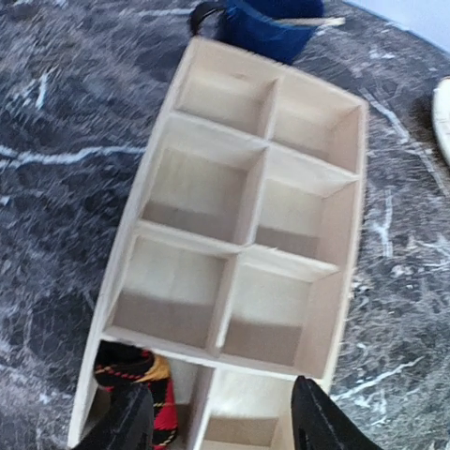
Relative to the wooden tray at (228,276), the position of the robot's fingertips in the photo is lower.
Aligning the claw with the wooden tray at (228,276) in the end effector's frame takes 0.7 centimetres to the right and 3.7 centimetres down.
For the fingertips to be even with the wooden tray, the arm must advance 12.8 centimetres.
